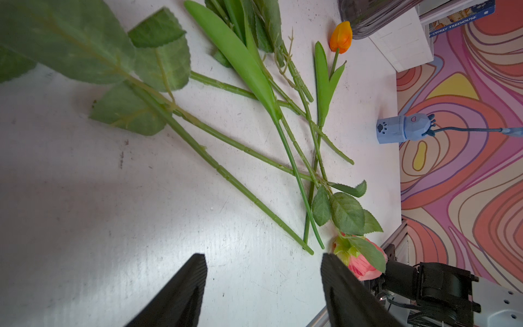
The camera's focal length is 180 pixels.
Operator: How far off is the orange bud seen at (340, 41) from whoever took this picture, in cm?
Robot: approximately 29.4 centimetres
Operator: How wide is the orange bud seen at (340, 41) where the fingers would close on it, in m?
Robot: approximately 0.032 metres
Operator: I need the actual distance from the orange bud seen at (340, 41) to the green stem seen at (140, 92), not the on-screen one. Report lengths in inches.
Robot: approximately 12.0 inches
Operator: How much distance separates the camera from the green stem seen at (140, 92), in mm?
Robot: approximately 110 millimetres
